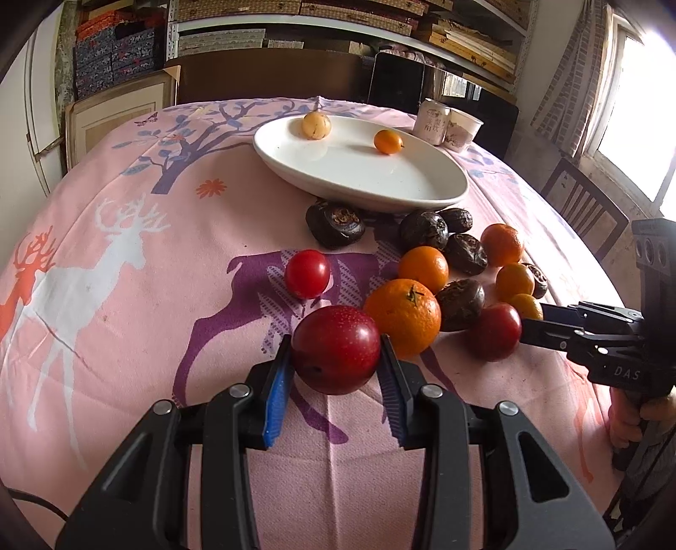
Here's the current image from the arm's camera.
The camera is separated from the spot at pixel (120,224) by 17.6 cm.
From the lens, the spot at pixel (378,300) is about 13.7 cm away.
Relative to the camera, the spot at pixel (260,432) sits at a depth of 6.4 cm.
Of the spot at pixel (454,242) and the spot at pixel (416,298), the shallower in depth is the spot at pixel (416,298).
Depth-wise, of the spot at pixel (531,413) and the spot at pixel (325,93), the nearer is the spot at pixel (531,413).
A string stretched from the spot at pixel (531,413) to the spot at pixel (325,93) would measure 127.3 cm.
